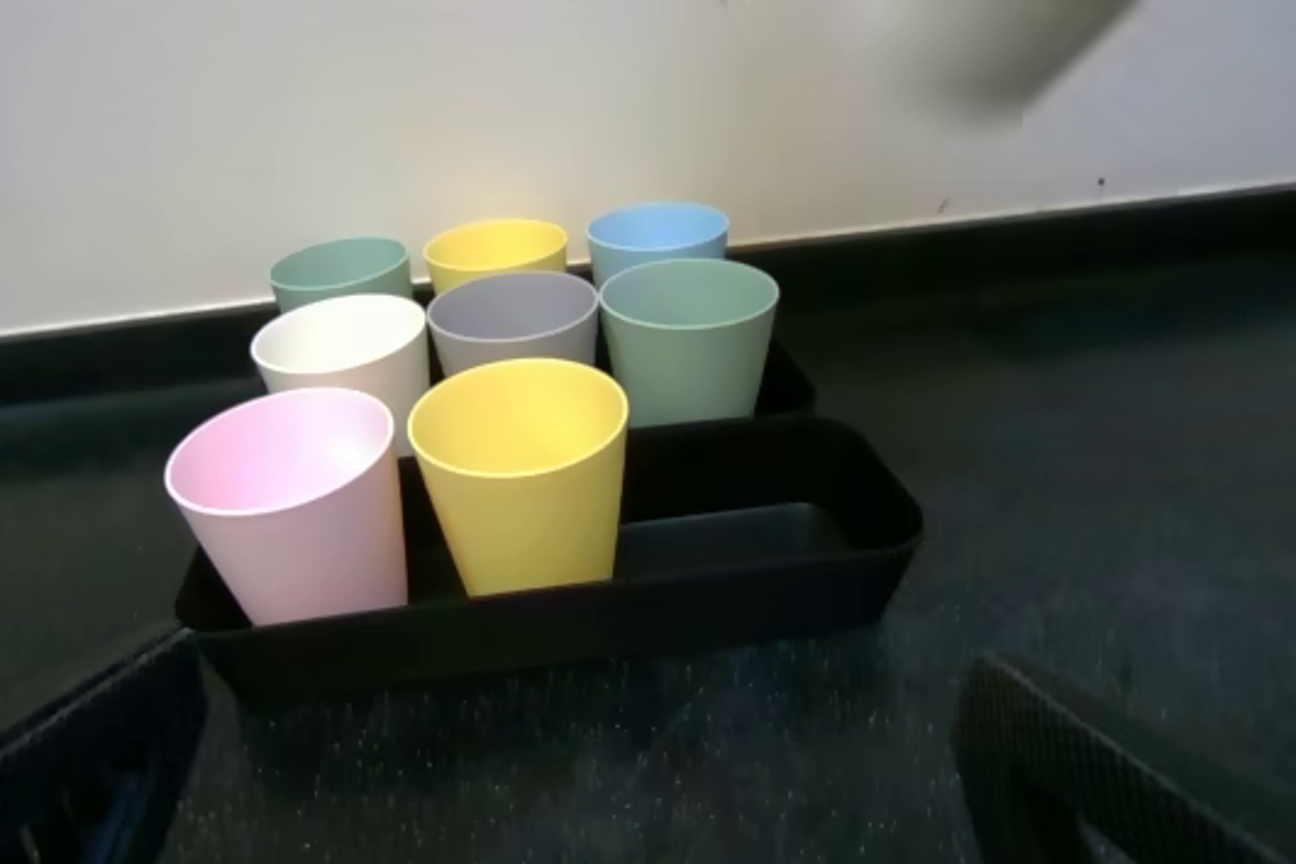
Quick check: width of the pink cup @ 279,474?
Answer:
6.5 centimeters.
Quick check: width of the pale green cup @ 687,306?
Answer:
6.7 centimeters.
